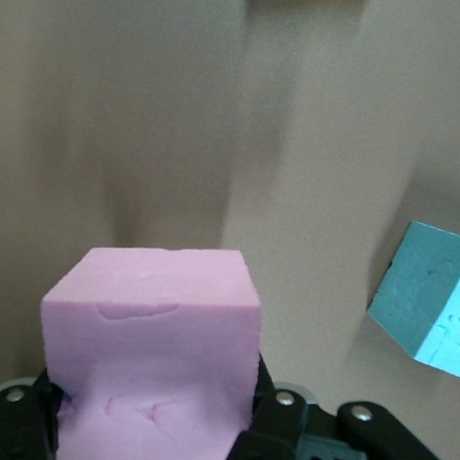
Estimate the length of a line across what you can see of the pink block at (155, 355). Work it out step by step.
True span ≈ 6.2 cm
Endpoints: (46, 355), (258, 355)
Span in pixels = 258 − 46 = 212 px
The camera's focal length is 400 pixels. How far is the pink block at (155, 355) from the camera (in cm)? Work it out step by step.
Depth = focal length × true span ÷ span in pixels = 400 × 6.2 ÷ 212 = 11.7 cm
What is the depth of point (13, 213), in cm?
24.6
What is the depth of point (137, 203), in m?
0.241
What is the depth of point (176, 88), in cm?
22.9
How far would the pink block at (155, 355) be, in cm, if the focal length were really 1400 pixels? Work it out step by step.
Depth = focal length × true span ÷ span in pixels = 1400 × 6.2 ÷ 212 = 40.9 cm
